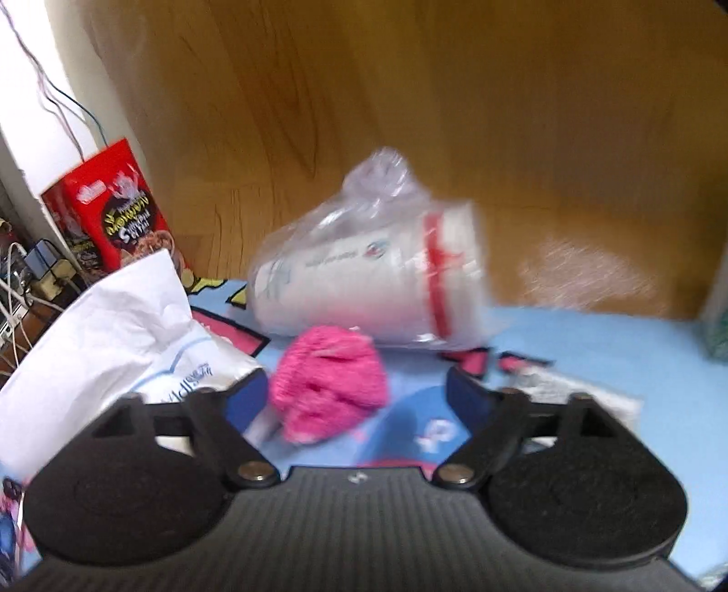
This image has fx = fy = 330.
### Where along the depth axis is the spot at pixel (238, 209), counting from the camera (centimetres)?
37.4 cm

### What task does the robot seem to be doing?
It seems to be about to pick up something from the cluttered table, perhaps the item right in front of it.

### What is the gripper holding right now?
Nothing

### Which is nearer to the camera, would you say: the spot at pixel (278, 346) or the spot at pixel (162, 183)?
the spot at pixel (278, 346)

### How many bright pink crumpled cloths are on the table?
There is one bright pink crumpled cloth.

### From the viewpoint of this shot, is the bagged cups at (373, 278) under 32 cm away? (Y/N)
Y

